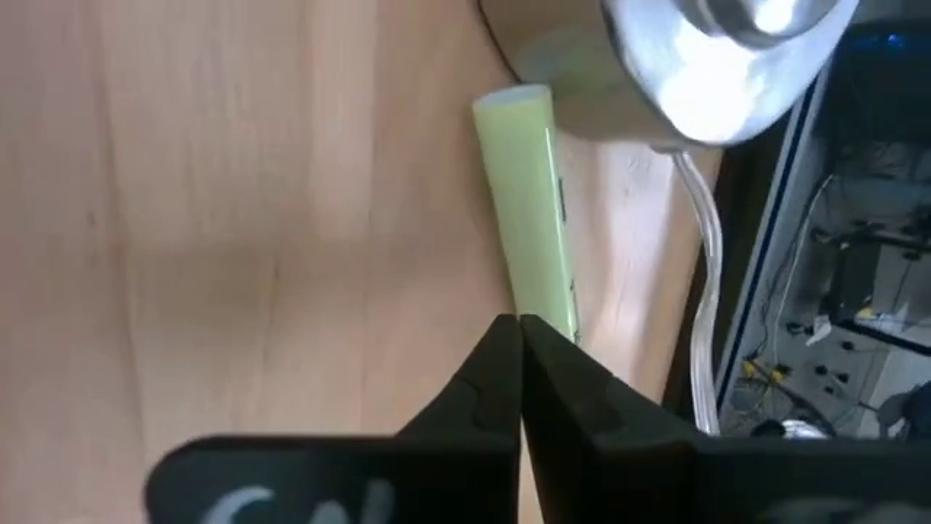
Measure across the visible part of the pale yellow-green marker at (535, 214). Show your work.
True size ≈ 1.7 cm
Edge pixels: (498, 220), (563, 211)
Size in the image = √((563 − 498)² + (220 − 211)²) = 66 px
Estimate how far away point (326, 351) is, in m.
0.12
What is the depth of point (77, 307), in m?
0.09
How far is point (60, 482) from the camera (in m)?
0.10
